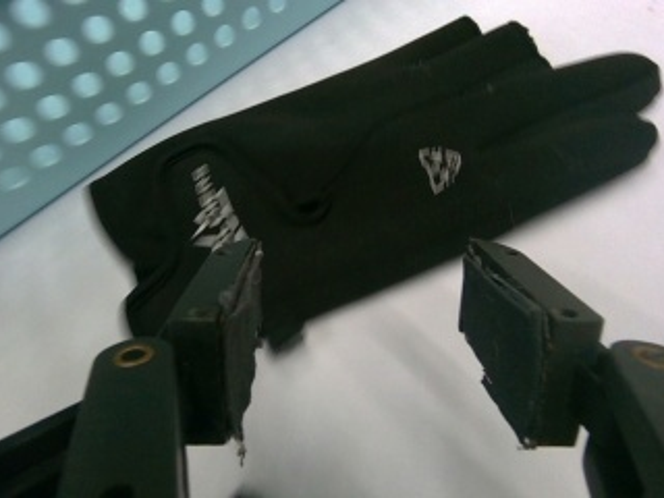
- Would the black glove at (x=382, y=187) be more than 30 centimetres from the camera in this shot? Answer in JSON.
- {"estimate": false}
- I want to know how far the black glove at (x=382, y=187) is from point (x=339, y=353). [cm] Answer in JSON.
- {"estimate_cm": 6.1}
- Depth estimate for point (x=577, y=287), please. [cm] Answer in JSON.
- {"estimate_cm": 15.3}
